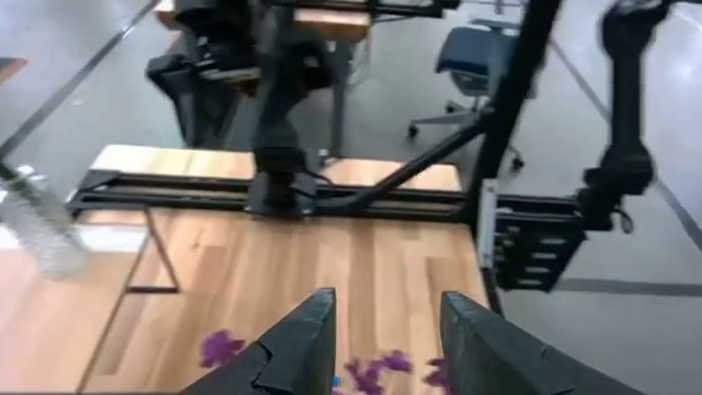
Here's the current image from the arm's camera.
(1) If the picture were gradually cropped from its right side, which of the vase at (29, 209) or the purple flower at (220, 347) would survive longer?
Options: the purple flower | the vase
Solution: the vase
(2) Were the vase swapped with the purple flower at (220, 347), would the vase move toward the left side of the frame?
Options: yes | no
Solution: no
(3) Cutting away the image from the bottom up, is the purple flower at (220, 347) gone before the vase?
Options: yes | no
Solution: yes
